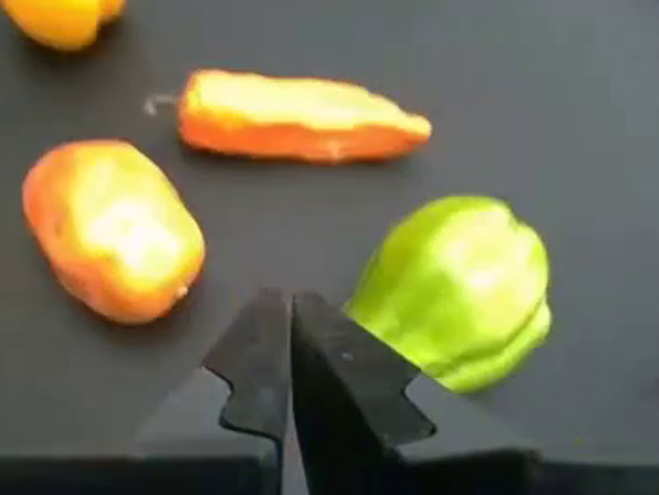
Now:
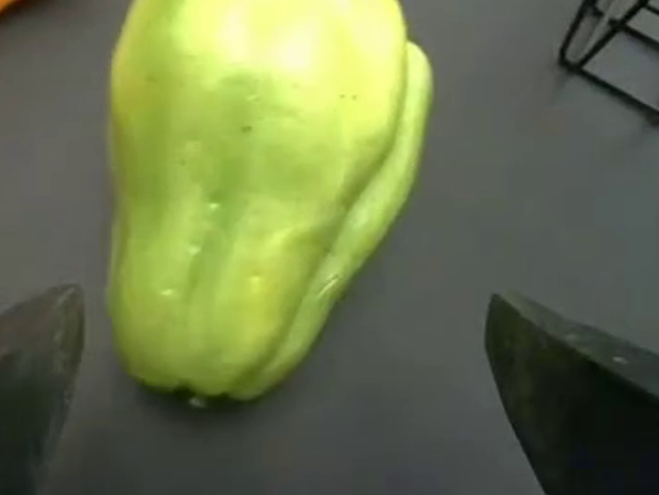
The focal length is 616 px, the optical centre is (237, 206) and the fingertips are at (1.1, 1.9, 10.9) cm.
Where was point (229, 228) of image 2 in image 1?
[399, 336]
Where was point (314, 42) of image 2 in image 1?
[493, 278]
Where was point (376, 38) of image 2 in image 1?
[526, 292]
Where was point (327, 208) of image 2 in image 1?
[448, 356]
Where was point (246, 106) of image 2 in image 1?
[437, 292]
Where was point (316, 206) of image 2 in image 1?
[443, 352]
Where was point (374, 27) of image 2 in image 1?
[529, 286]
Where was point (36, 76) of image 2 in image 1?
[349, 203]
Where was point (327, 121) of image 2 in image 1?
[472, 319]
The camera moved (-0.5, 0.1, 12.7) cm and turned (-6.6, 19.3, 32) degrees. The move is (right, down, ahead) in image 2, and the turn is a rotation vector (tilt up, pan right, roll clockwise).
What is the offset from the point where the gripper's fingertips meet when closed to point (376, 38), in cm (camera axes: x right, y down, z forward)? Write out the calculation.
Same point in image 1: (526, 292)
Lens distortion: small
With the camera's turn undone = (526, 292) rotated by (6.6, -19.3, -32) degrees = (292, 122)
Shift in x = 292 − 376 = -84 px
Pixels from centre = 292 − 237 = 55 px
Depth = (focal length × move right − pixels from centre × move ahead) ÷ shift = (616 × (-0.5) − 55 × 12.7) ÷ (-84) = (-308 − 698.5) ÷ (-84) = -1006.5 ÷ (-84) = 12.0 cm
Right of the camera = (x − centre x) × depth ÷ focal length = (376 − 237) × 12.0 ÷ 616 = 2.7 cm
Down from the camera = (y − centre y) × depth ÷ focal length = (38 − 206) × 12.0 ÷ 616 = -3.3 cm
Offset = (right, down, depth) − fingertips = (2.7, -3.3, 12.0) − (1.1, 1.9, 10.9) = (1.6, -5.2, 1.1) cm
Between the fingers? no
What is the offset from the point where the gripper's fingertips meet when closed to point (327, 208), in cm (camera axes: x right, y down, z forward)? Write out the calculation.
Same point in image 1: (448, 356)
Lens distortion: small
With the camera's turn undone = (448, 356) rotated by (6.6, -19.3, -32) degrees = (266, 209)
Shift in x = 266 − 327 = -61 px
Pixels from centre = 266 − 237 = 29 px
Depth = (focal length × move right − pixels from centre × move ahead) ÷ shift = (616 × (-0.5) − 29 × 12.7) ÷ (-61) = (-308 − 368.3) ÷ (-61) = -676.3 ÷ (-61) = 11.1 cm
Right of the camera = (x − centre x) × depth ÷ focal length = (327 − 237) × 11.1 ÷ 616 = 1.6 cm
Down from the camera = (y − centre y) × depth ÷ focal length = (208 − 206) × 11.1 ÷ 616 = 0.0 cm
Offset = (right, down, depth) − fingertips = (1.6, 0.0, 11.1) − (1.1, 1.9, 10.9) = (0.5, -1.9, 0.2) cm
Between the fingers? maybe
